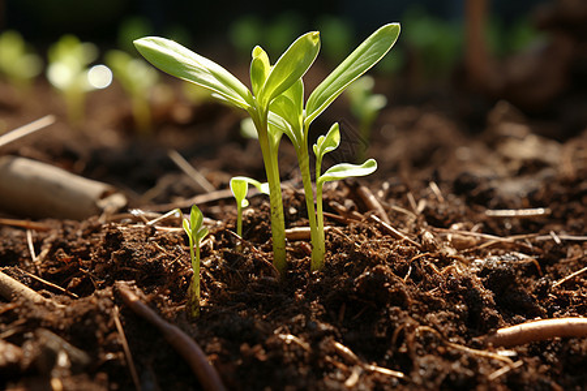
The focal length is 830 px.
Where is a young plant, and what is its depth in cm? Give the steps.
Pixel: (316, 104)
Edge pixels: (313, 269), (389, 24)
Span in pixels = √((389 - 313)² + (269 - 24)²) = 257 px
True span ≈ 7.2 cm
Depth = focal length · true span / span in pixels = 830 · 7.2 / 257 = 23.3 cm
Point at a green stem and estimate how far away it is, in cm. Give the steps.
Pixel: (273, 192)
Edge pixels: (262, 112), (282, 275)
Span in pixels = √((282 - 262)² + (275 - 112)²) = 164 px
True span ≈ 4.7 cm
Depth = focal length · true span / span in pixels = 830 · 4.7 / 164 = 23.8 cm
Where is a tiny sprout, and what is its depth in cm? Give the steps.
Pixel: (331, 176)
Edge pixels: (313, 270), (337, 124)
Span in pixels = √((337 - 313)² + (270 - 124)²) = 148 px
True span ≈ 4.2 cm
Depth = focal length · true span / span in pixels = 830 · 4.2 / 148 = 23.6 cm
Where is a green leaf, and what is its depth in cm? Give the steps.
Pixel: (193, 69)
Edge pixels: (137, 39), (252, 99)
Span in pixels = √((252 - 137)² + (99 - 39)²) = 130 px
True span ≈ 3.5 cm
Depth = focal length · true span / span in pixels = 830 · 3.5 / 130 = 22.3 cm
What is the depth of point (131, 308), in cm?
22.7
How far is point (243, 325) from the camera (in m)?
0.23
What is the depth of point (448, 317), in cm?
23.4
